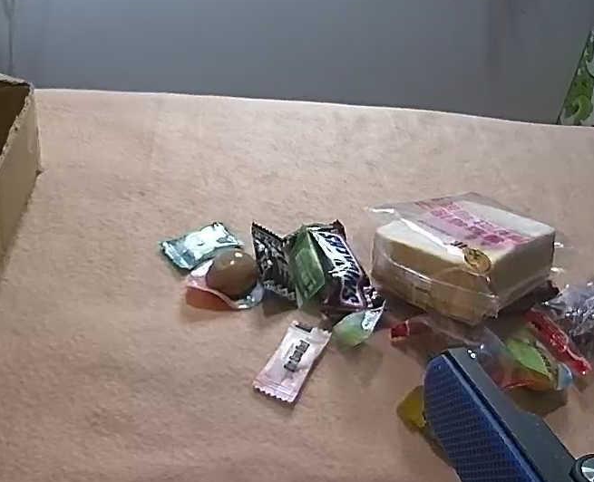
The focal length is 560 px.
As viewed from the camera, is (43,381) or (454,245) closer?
(43,381)

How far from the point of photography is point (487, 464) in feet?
0.284

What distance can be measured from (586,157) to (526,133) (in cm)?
7.1

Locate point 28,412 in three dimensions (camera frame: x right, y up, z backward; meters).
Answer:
(-0.118, -0.081, -0.224)

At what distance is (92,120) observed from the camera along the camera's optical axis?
407mm

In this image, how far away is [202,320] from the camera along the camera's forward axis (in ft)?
0.941

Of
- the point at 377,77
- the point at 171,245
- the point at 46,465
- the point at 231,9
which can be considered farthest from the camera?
the point at 377,77

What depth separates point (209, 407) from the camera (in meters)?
0.249

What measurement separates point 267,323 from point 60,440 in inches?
4.83

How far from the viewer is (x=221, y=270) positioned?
0.301 metres

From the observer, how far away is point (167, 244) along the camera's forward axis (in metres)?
0.322

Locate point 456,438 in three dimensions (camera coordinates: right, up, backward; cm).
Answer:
(3.1, -3.8, -9.9)

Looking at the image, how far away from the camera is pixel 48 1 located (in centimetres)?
73.0

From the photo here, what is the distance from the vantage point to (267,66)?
876 mm

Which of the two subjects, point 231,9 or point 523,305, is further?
point 231,9

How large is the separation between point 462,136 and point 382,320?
252 millimetres

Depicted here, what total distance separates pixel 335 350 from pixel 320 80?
69.9 centimetres
